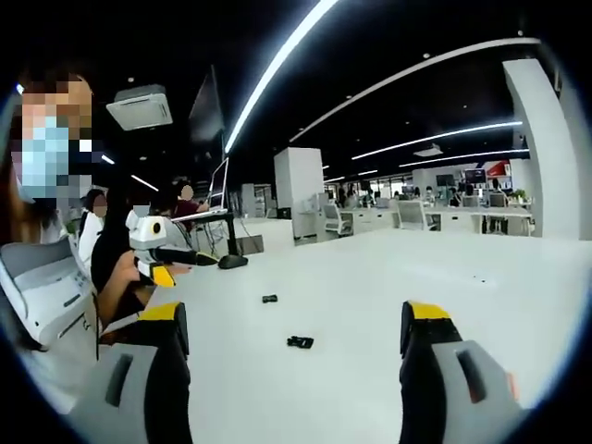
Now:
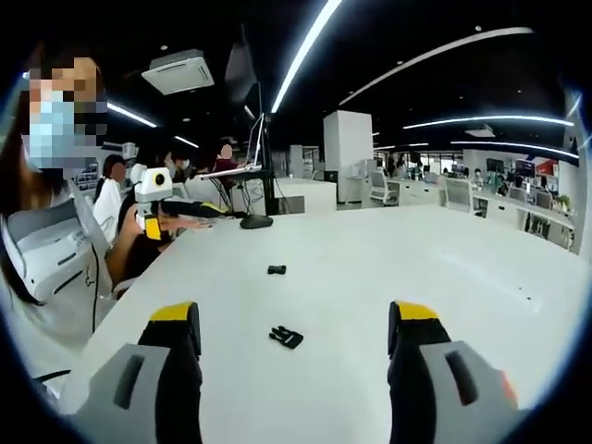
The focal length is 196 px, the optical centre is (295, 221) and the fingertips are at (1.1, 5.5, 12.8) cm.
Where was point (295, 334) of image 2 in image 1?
[307, 339]
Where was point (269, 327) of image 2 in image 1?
[284, 339]
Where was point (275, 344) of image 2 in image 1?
[292, 349]
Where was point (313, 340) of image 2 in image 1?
[322, 342]
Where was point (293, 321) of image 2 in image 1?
[300, 332]
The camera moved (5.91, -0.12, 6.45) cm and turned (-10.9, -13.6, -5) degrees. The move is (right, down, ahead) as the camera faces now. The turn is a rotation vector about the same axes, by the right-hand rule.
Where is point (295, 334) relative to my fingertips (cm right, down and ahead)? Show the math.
In image 1: (307, 339)
Lens distortion: significant, but it mostly cancels in the depth
Without the rotation = (307, 339) rotated by (10.9, 13.6, 5) degrees = (344, 298)
Shift in x = 344 − 295 = 49 px
Pixels from centre = 344 − 295 = 49 px
Depth = (focal length × move right − pixels from centre × move ahead) ÷ shift = (196 × 5.91 − 49 × 6.45) ÷ 49 = (1158.36 − 316.05) ÷ 49 = 842.31 ÷ 49 = 17.2 cm
Right of the camera ≈ 0.0 cm
Down from the camera ≈ 11.3 cm
Offset = (right, down, depth) − fingertips = (0.0, 11.3, 17.2) − (1.1, 5.5, 12.8) = (-1.1, 5.8, 4.4) cm
Would closing now pinch that exact spot? no
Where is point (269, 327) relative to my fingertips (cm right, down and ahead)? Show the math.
In image 1: (284, 339)
Lens distortion: significant, but it mostly cancels in the depth
Without the rotation = (284, 339) rotated by (10.9, 13.6, 5) degrees = (322, 294)
Shift in x = 322 − 269 = 53 px
Pixels from centre = 322 − 295 = 27 px
Depth = (focal length × move right − pixels from centre × move ahead) ÷ shift = (196 × 5.91 − 27 × 6.45) ÷ 53 = (1158.36 − 174.15) ÷ 53 = 984.21 ÷ 53 = 18.6 cm
Right of the camera ≈ -2.8 cm
Down from the camera ≈ 11.4 cm
Offset = (right, down, depth) − fingertips = (-2.8, 11.4, 18.6) − (1.1, 5.5, 12.8) = (-3.9, 5.9, 5.8) cm
Would closing now pinch that exact spot? no
